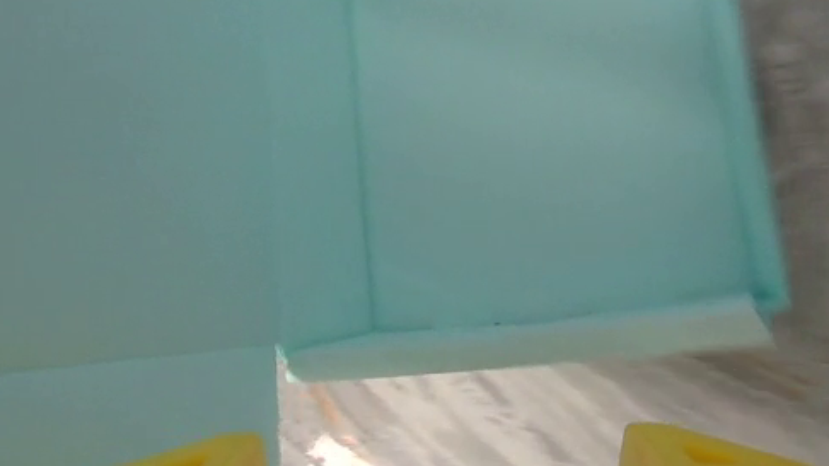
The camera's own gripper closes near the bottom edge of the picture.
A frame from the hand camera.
Query: How far is the box at (536, 87) beyond where the jaws currently end, along the gripper axis (millimeters)? Answer in JSON.
Result: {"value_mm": 105}
Query: In this wrist-cam shot, is the box at (536, 87) right of the fingers? Answer in JSON.
Result: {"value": true}
Query: Identify whether the end effector should move up or down in the wrist image to point at the box at (536, 87). Answer in JSON.
Result: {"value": "up"}
